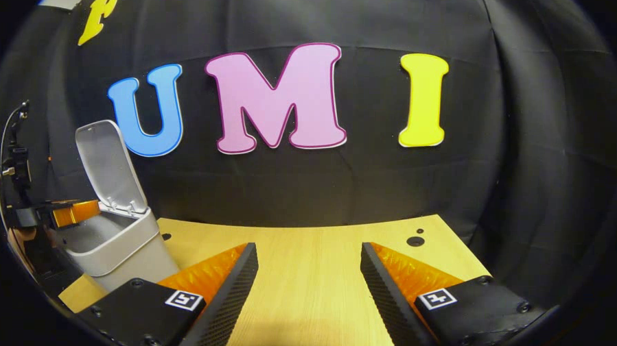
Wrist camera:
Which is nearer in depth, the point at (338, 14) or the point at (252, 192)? That would be the point at (338, 14).
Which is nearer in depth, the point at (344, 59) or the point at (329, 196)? That would be the point at (344, 59).
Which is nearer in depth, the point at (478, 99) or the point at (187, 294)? That would be the point at (187, 294).
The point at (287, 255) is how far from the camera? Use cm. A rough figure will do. Roughly 59 cm.
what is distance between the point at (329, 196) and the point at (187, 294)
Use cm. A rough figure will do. The distance is about 60 cm.
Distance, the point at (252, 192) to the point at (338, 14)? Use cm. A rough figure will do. That's roughly 64 cm.
